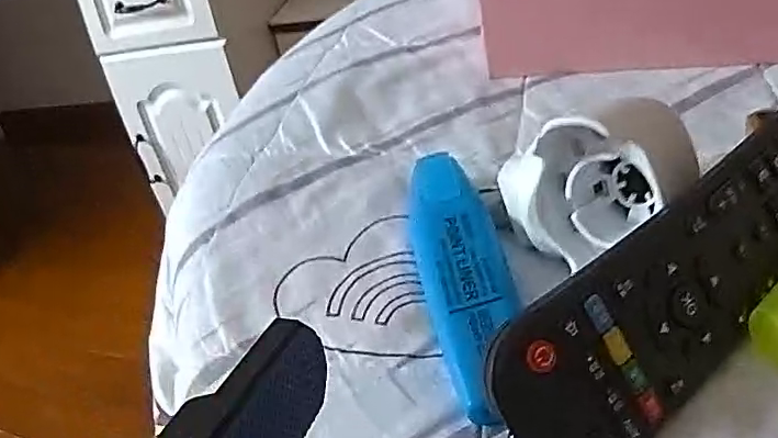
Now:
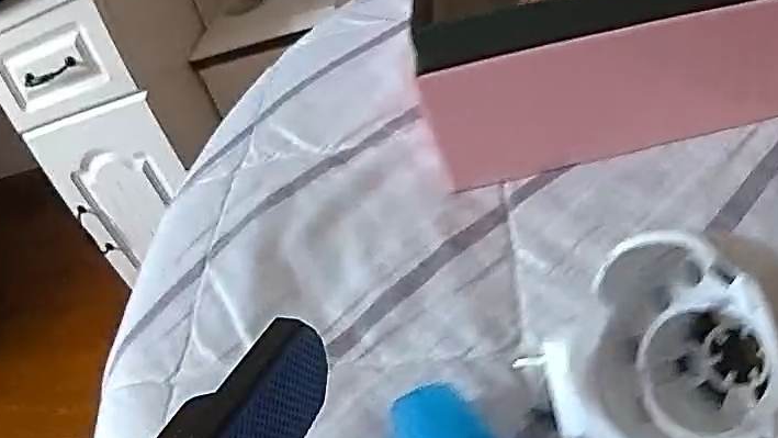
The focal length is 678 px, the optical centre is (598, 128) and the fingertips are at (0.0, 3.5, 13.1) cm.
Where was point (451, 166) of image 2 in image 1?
[490, 62]
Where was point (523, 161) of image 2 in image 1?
[543, 64]
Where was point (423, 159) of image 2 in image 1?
[470, 57]
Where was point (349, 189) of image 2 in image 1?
[414, 65]
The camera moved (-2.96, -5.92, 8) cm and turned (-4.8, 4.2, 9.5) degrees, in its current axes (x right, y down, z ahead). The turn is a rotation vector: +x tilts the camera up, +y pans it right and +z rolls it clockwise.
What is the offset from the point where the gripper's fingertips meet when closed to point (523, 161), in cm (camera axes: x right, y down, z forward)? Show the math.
In image 1: (543, 64)
Lens distortion: small
With the camera's turn undone = (543, 64) rotated by (4.8, -4.2, -9.5) degrees = (477, 20)
Shift in y = 20 - 161 = -141 px
Pixels from centre = 20 - 128 = -108 px
Depth = (focal length * move down - pixels from centre * move ahead) / shift = (678 * (-5.92) - (-108) * 8) / (-141) = (-4013.76 - (-864)) / (-141) = -3149.76 / (-141) = 22.3 cm
Right of the camera = (x - centre x) * depth / focal length = (523 - 598) * 22.3 / 678 = -2.5 cm
Down from the camera = (y - centre y) * depth / focal length = (161 - 128) * 22.3 / 678 = 1.1 cm
Offset = (right, down, depth) - fingertips = (-2.5, 1.1, 22.3) - (0.0, 3.5, 13.1) = (-2.5, -2.4, 9.2) cm
Would closing now pinch that exact spot? no
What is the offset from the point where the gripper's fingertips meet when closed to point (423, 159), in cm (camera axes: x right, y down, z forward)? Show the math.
In image 1: (470, 57)
Lens distortion: small
With the camera's turn undone = (470, 57) rotated by (4.8, -4.2, -9.5) degrees = (401, 24)
Shift in y = 24 - 159 = -135 px
Pixels from centre = 24 - 128 = -104 px
Depth = (focal length * move down - pixels from centre * move ahead) / shift = (678 * (-5.92) - (-104) * 8) / (-135) = (-4013.76 - (-832)) / (-135) = -3181.76 / (-135) = 23.6 cm
Right of the camera ≈ -6.3 cm
Down from the camera ≈ 1.1 cm
Offset = (right, down, depth) - fingertips = (-6.3, 1.1, 23.6) - (0.0, 3.5, 13.1) = (-6.3, -2.4, 10.5) cm
Would closing now pinch that exact spot? no
